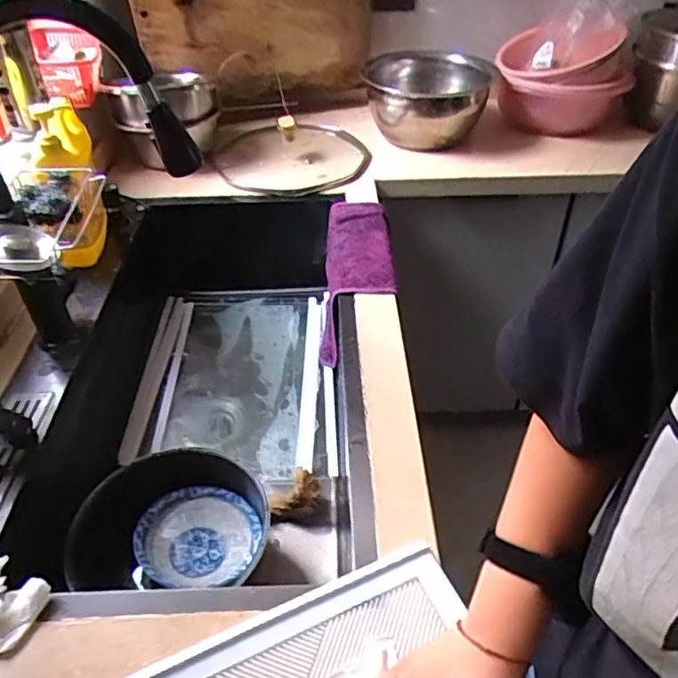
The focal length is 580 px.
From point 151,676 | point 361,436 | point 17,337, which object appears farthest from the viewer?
point 17,337

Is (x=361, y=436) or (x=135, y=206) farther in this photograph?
(x=135, y=206)

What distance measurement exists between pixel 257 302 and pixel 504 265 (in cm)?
55.2

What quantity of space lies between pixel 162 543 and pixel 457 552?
0.703m

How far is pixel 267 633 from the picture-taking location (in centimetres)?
49.9

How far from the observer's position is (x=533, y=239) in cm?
128.4

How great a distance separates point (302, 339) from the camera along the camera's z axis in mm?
1079

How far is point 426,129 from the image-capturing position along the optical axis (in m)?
1.254

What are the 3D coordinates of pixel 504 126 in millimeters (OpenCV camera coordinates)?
(381, -487, 1340)

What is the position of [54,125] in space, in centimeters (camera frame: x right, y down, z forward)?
(-40.3, -30.3, 82.7)

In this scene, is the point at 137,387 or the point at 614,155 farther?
the point at 614,155

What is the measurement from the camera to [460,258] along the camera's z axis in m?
1.280

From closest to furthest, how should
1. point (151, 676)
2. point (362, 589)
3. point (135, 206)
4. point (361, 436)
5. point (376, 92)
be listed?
1. point (151, 676)
2. point (362, 589)
3. point (361, 436)
4. point (135, 206)
5. point (376, 92)

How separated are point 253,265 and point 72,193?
48.6 centimetres

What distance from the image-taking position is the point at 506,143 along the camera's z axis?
134.0cm

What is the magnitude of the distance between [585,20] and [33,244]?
3.847 ft

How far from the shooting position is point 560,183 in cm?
123.9

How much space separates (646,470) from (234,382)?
809mm

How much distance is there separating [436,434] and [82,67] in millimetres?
1078

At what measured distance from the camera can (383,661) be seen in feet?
1.530

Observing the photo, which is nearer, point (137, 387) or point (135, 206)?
point (137, 387)

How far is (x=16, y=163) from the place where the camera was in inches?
38.63

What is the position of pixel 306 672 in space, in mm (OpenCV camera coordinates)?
(-27, 272, 476)
